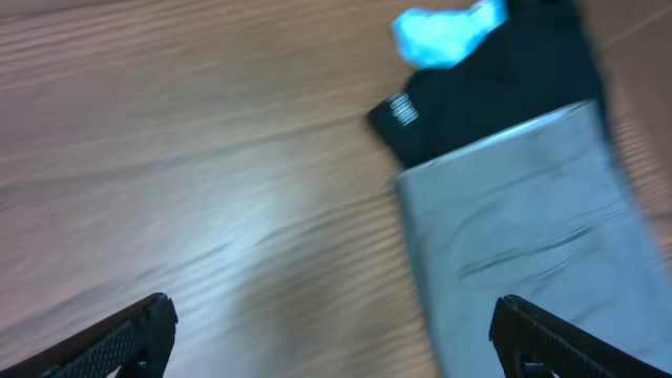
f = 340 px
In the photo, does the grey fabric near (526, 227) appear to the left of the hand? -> no
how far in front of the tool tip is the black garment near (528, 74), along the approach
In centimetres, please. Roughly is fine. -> 28 centimetres
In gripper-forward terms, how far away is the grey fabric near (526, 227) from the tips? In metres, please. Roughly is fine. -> 0.19 metres
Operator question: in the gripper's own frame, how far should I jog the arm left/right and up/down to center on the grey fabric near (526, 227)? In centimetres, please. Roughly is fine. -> right 17 centimetres / down 9 centimetres
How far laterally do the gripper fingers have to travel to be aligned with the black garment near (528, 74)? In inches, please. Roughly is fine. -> right 8 inches
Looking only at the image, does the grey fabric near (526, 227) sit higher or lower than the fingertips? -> higher
